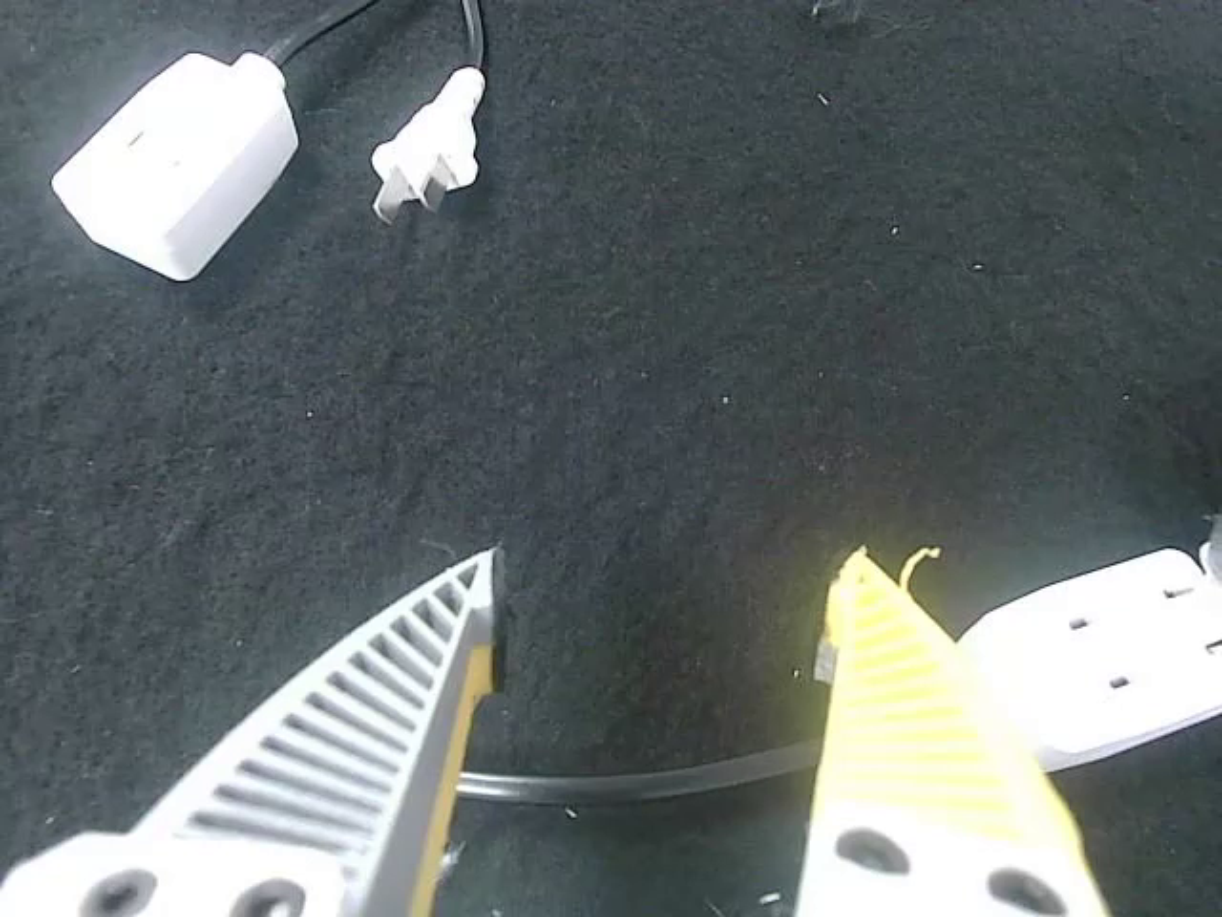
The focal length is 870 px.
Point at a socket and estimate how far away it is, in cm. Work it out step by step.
Pixel: (1108, 650)
Endpoints: (1080, 575), (1134, 746)
Apparent size = √((1134 − 1080)² + (746 − 575)²) = 179 px
True size ≈ 3.2 cm
Depth = focal length × true size ÷ apparent size = 870 × 3.2 ÷ 179 = 15.6 cm
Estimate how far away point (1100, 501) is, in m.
0.195
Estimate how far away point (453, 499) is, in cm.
18.5
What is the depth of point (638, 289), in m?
0.211
